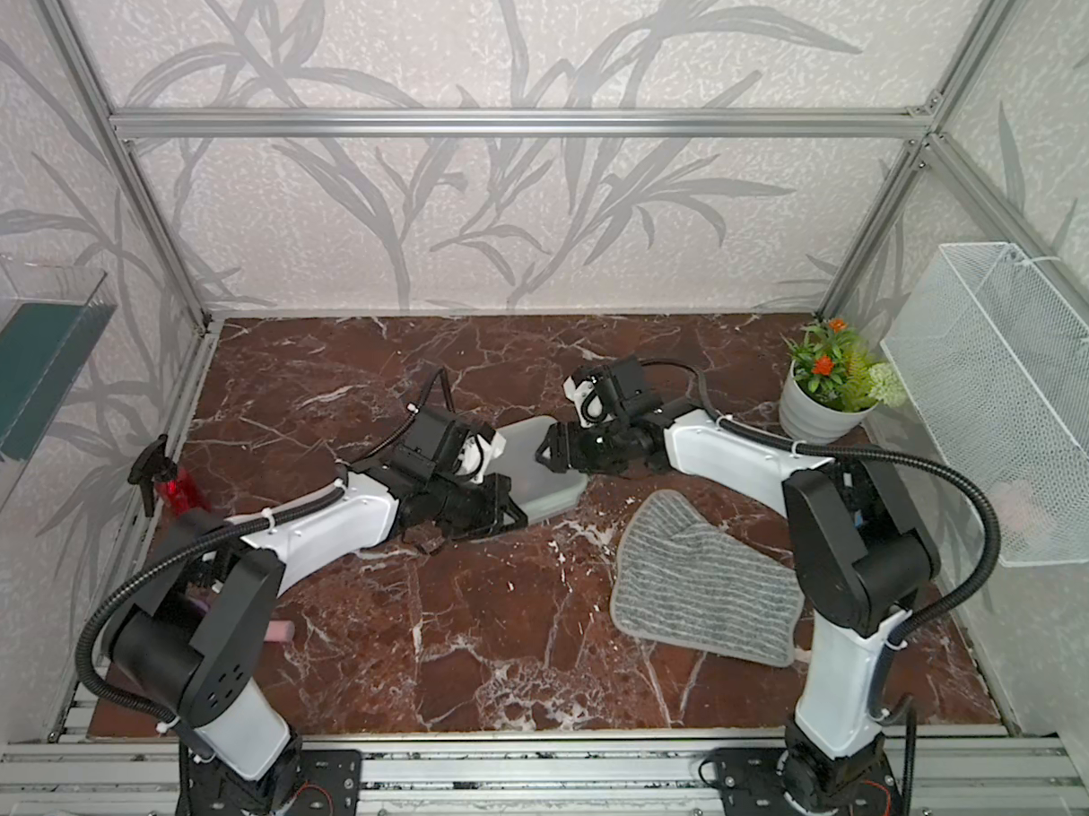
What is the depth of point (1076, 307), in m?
0.73
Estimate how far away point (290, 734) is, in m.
0.66
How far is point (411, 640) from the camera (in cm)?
85.7
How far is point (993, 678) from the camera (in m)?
0.87
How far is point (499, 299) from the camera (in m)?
1.25
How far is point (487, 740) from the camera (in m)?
0.80
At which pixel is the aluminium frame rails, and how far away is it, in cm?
(75, 799), 75.0 cm
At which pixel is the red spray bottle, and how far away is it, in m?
(155, 473), 0.857 m
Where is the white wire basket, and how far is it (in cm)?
(1068, 456), 62.4 cm
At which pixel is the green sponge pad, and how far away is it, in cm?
(11, 397), 64.1 cm
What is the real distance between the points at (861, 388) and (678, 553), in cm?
35.2
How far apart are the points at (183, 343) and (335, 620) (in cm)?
63.6
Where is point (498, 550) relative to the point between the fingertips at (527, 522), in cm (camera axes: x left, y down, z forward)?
3.6, 5.6, 7.5
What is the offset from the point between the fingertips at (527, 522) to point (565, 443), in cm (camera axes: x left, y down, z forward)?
-5.1, -10.3, 0.3
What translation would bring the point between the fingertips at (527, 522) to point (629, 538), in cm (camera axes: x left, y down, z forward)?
-15.1, 4.1, 8.1
